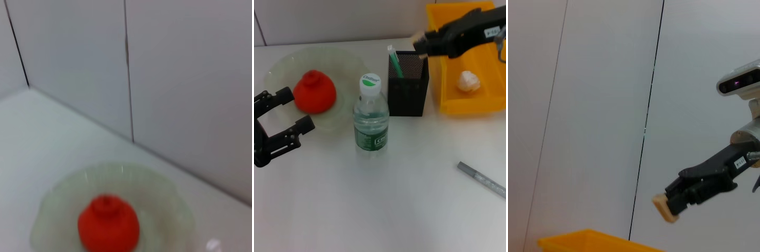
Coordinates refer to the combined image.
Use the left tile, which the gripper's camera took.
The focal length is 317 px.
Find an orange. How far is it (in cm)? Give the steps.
Pixel: (107, 223)
Edge pixels: (77, 223), (138, 223)
Apparent span = 138 - 77 = 61 px
Real span ≈ 8.5 cm
Depth = focal length * real span / apparent span = 317 * 8.5 / 61 = 44.2 cm
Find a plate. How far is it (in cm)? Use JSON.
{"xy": [58, 199], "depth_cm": 48.6}
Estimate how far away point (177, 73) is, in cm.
46.9
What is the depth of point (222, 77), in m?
0.417
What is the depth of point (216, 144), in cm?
48.1
